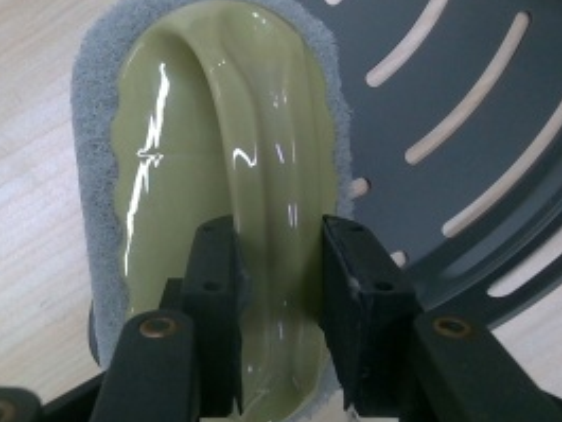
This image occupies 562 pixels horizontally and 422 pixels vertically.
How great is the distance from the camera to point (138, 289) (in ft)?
0.417

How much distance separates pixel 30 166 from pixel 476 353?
0.190 m

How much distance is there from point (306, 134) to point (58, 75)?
13.8cm

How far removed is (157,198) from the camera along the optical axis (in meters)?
0.124

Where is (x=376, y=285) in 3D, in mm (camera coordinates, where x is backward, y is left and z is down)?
(-80, -16, 13)

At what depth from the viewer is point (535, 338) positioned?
245 mm

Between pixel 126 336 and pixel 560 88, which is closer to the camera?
pixel 126 336

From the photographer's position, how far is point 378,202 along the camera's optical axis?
0.731 feet

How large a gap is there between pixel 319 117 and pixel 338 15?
0.115 metres

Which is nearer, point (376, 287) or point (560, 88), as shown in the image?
point (376, 287)

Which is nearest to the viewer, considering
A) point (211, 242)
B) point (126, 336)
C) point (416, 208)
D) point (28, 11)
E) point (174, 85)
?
point (126, 336)

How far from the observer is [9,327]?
7.77 inches

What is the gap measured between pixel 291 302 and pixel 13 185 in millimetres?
151

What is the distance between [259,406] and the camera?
0.110 m

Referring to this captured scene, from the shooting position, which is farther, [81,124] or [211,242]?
[81,124]

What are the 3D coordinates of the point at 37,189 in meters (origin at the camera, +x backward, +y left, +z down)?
(-0.194, 0.108, -0.009)

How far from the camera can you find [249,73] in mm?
102

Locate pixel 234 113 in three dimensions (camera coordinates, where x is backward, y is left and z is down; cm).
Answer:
(-9.7, 1.0, -2.0)

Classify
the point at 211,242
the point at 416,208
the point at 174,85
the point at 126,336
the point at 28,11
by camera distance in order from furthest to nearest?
the point at 416,208 → the point at 28,11 → the point at 174,85 → the point at 211,242 → the point at 126,336

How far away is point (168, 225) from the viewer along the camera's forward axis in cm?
12.5

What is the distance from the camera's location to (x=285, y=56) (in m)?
0.105

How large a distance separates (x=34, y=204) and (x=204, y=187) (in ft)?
0.370
